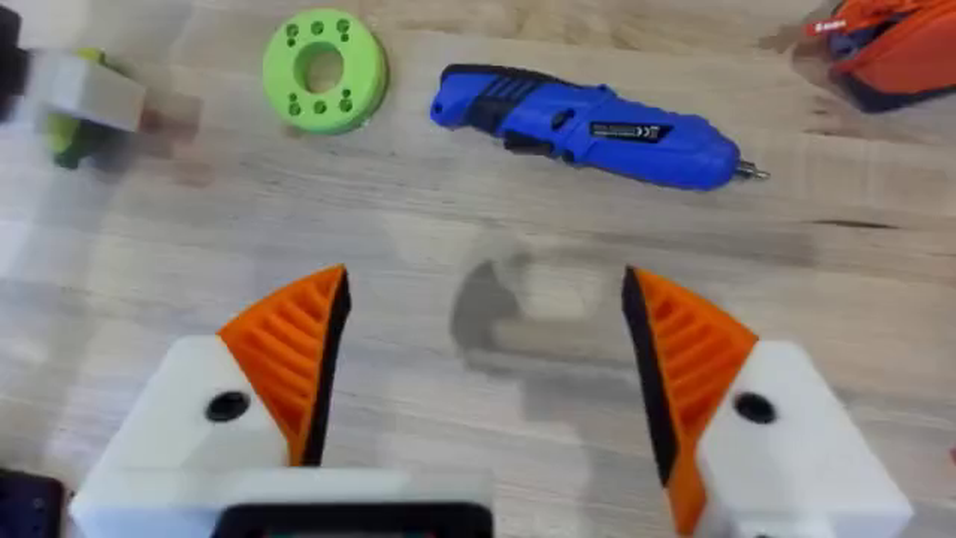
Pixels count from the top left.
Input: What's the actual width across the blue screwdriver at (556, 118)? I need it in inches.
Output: Roughly 2.0in
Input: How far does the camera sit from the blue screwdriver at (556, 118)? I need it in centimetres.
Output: Roughly 35.2cm
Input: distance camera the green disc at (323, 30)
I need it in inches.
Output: Roughly 15.5in
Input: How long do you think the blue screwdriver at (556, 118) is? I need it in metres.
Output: Roughly 0.220m
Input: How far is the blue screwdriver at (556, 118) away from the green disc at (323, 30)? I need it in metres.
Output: Roughly 0.183m
